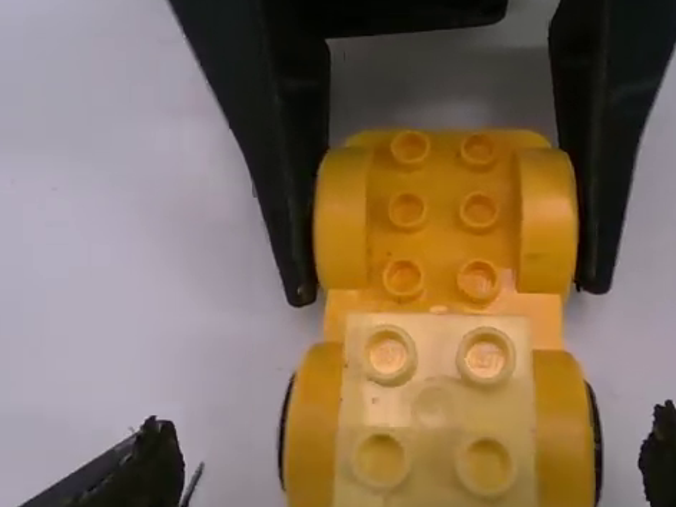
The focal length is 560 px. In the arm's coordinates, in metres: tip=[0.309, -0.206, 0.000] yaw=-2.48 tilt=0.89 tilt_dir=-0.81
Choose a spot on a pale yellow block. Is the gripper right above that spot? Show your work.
Pale yellow block: at (437, 451)
Going straight down, the gripper lands at: (404, 451)
Offset right in the image ≈ 0.006 m
Offset up in the image ≈ -0.001 m
Image right, in the arm's axes = (cos(yaw), sin(yaw)) = (cos(-2.48), sin(-2.48)) = (-0.789, -0.614)
Image up, in the arm's axes = (-sin(yaw), cos(yaw)) = (0.614, -0.789)
Move = offset right × image right + offset up × image up = 0.006 × (-0.789, -0.614) + (-0.001) × (0.614, -0.789) = (-0.005, -0.003) m
Target = tip + move = (0.309, -0.206) + (-0.005, -0.003) = (0.304, -0.209) m
Length of the move = √((-0.005)² + (-0.003)²) = 0.006 m
Lined up (within 0.02 m)? 0.006 < 0.02, so yes
